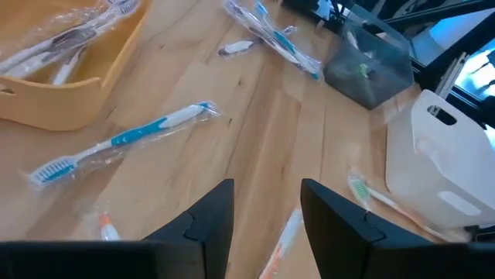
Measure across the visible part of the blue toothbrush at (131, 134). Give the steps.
Real size ≈ 18.1 cm
Opposite edges: (32, 180), (204, 102)
Apparent size = sqrt((204 - 32)^2 + (180 - 102)^2) = 189 px
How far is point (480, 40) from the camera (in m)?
0.531
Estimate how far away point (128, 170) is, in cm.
23.7
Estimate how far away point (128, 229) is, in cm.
21.1
